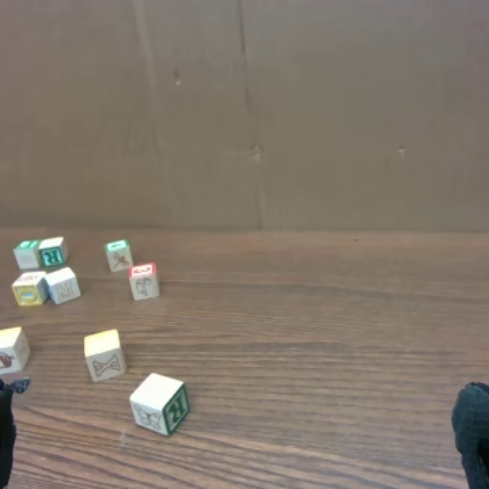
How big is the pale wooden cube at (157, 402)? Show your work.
True span: about 4.3 cm
Opposite edges: (133, 393), (186, 413)
Span in pixels = sqrt((186 - 133)^2 + (413 - 393)^2) = 57 px
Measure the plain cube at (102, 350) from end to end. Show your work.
True span: about 4.1 cm
Opposite edges: (98, 333), (109, 377)
Span in pixels = sqrt((109 - 98)^2 + (377 - 333)^2) = 45 px
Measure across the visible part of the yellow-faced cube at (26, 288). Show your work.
True span: about 3.8 cm
Opposite edges: (12, 288), (46, 288)
Span in pixels = 46 - 12 = 34 px
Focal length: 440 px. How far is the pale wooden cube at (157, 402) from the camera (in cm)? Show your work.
Distance from the camera = focal length * true span / span in pixels = 440 * 4.3 / 57 = 33.2 cm
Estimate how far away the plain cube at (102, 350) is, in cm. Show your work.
Distance from the camera = focal length * true span / span in pixels = 440 * 4.1 / 45 = 40.1 cm
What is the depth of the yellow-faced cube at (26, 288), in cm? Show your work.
Distance from the camera = focal length * true span / span in pixels = 440 * 3.8 / 34 = 49.2 cm
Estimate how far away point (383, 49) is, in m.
0.513
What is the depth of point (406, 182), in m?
0.573
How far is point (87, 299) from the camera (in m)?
0.522
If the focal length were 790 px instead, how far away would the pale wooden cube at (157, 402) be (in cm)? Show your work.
Distance from the camera = focal length * true span / span in pixels = 790 * 4.3 / 57 = 59.6 cm
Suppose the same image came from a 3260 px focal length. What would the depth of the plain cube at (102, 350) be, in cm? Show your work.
Distance from the camera = focal length * true span / span in pixels = 3260 * 4.1 / 45 = 297.0 cm
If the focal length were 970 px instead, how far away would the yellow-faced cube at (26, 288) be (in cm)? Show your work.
Distance from the camera = focal length * true span / span in pixels = 970 * 3.8 / 34 = 108.4 cm
